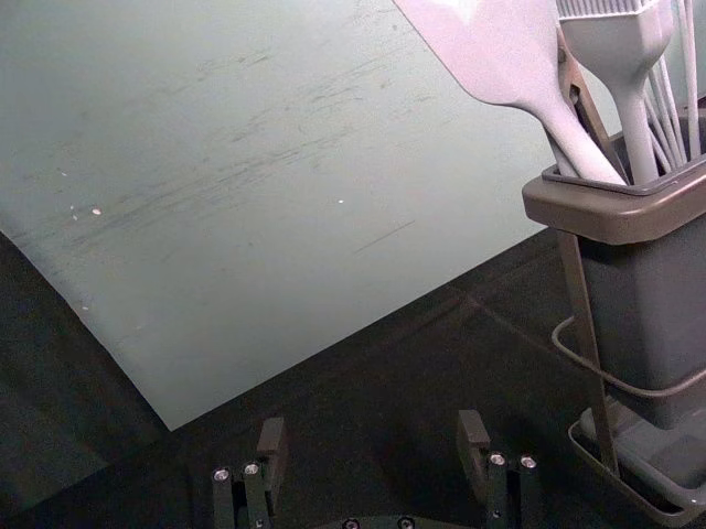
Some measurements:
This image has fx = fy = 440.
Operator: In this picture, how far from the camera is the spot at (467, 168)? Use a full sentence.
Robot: Measured from the camera, the spot at (467, 168) is 29.9in away.
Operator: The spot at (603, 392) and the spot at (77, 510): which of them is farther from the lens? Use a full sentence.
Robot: For the spot at (603, 392) versus the spot at (77, 510), the deeper object is the spot at (77, 510).
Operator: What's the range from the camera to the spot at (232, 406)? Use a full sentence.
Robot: Seen from the camera, the spot at (232, 406) lies at a depth of 15.9in.
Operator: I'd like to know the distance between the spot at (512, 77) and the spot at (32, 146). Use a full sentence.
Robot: The distance of the spot at (512, 77) from the spot at (32, 146) is about 24.2in.
